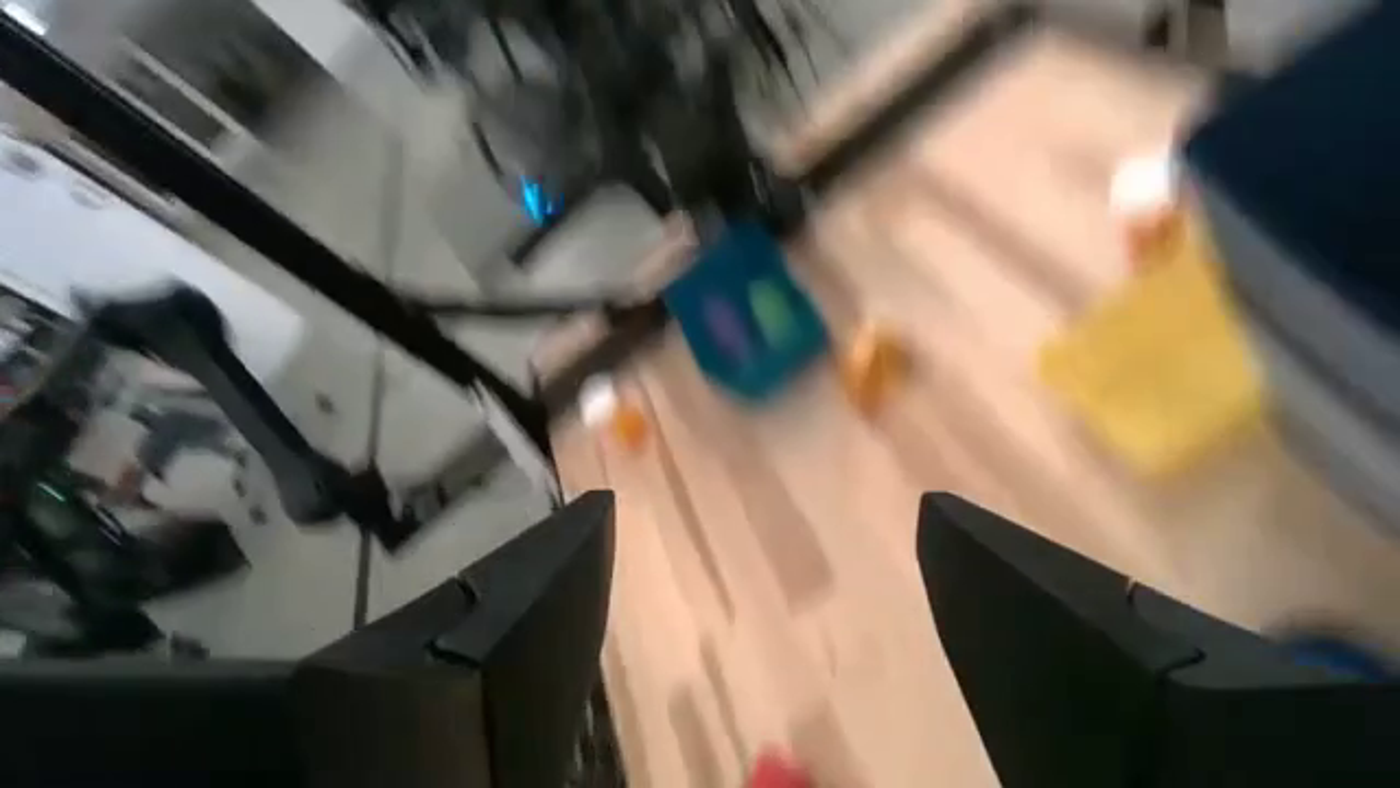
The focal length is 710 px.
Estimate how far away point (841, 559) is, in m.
0.57
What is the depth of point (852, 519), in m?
0.58
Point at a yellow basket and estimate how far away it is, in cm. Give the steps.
Pixel: (1149, 371)
Endpoints: (1114, 296), (1235, 431)
Apparent size = √((1235 − 1114)² + (431 − 296)²) = 181 px
Physical size ≈ 11.2 cm
Depth = focal length × physical size ÷ apparent size = 710 × 11.2 ÷ 181 = 43.9 cm
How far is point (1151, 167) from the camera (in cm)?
59.6
